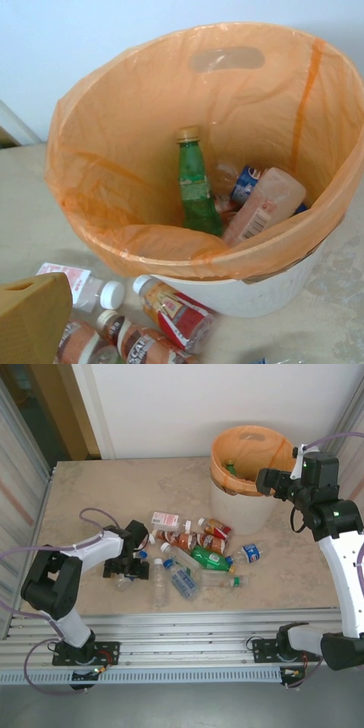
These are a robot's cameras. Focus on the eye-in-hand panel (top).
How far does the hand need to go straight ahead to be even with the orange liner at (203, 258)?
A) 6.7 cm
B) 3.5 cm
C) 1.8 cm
A) 6.7 cm
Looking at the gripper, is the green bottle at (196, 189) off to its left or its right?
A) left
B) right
A) left
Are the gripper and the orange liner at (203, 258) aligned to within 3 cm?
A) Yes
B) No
B) No
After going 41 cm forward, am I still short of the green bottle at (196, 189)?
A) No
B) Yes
A) No
